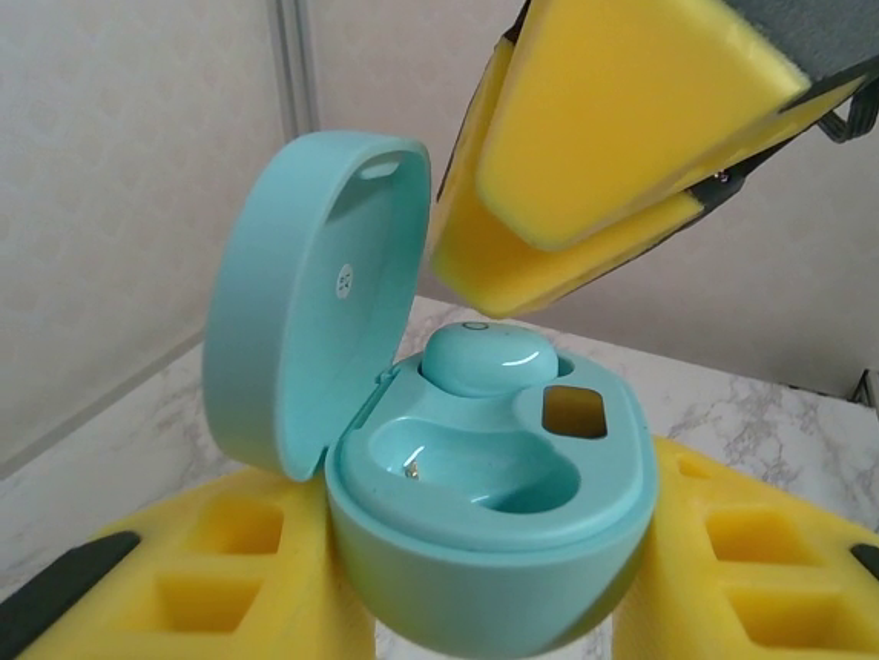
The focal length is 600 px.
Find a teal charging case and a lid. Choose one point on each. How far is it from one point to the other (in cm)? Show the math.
Teal charging case: pixel (485, 461), depth ≈ 7.4 cm
Lid: pixel (345, 290), depth ≈ 8.3 cm
Offset across the image ≈ 2.9 cm
Depth offset = 8.3 − 7.4 = 0.9 cm
Total distance = √(offset across the image² + depth offset²) = √(2.9² + 0.9²) = 3.0 cm
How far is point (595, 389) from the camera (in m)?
0.09
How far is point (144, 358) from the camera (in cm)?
65.1
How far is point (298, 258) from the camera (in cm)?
5.2
